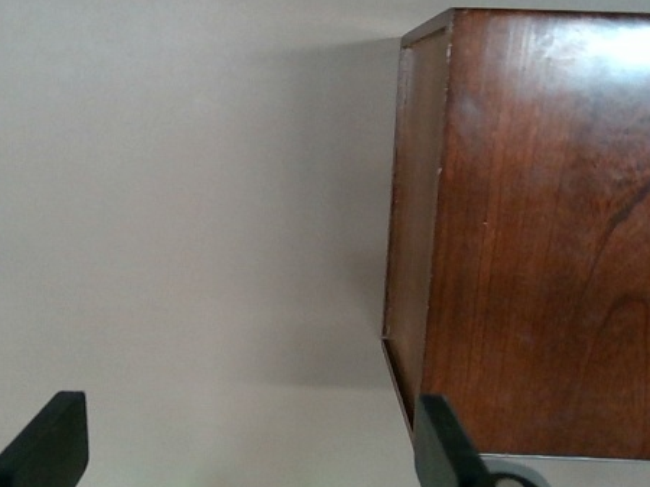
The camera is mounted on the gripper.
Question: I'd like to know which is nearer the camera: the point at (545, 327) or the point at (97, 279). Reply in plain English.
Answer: The point at (545, 327) is nearer.

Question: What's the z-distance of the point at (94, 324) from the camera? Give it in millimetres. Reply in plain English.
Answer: Somewhere near 654 millimetres.

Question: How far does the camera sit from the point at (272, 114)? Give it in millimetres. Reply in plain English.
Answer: I'd estimate 600 millimetres.

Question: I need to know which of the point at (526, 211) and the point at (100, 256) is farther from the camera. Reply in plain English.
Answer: The point at (100, 256) is further away.

